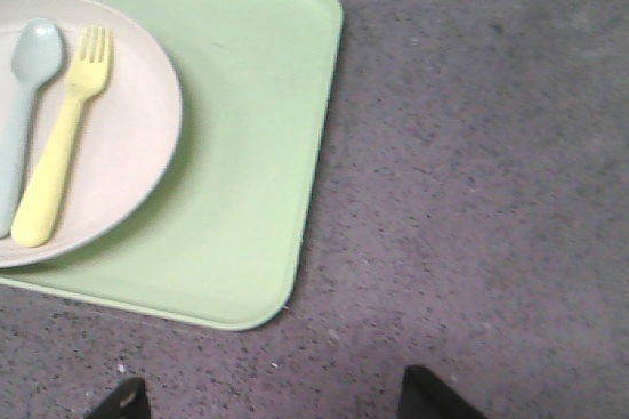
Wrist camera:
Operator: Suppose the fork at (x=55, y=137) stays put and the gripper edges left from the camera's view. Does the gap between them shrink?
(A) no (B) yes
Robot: B
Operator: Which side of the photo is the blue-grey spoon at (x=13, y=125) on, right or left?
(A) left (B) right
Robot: A
